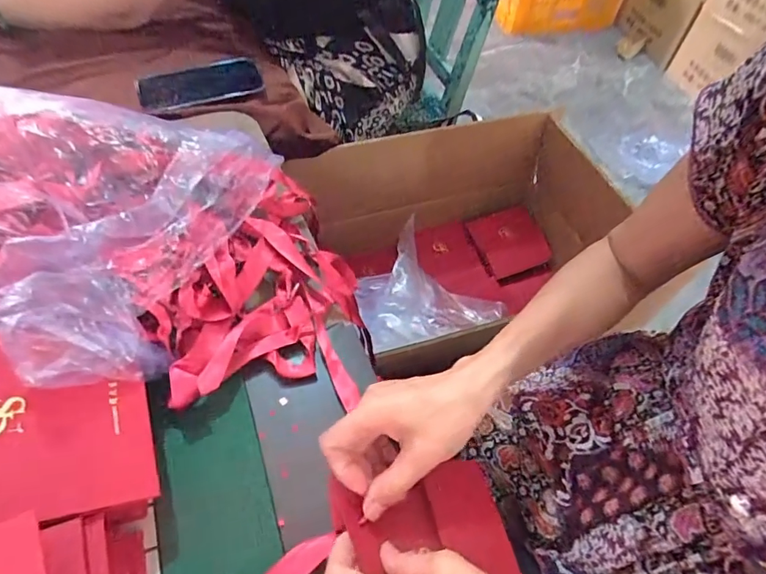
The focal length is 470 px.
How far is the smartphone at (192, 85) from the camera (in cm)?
63.6
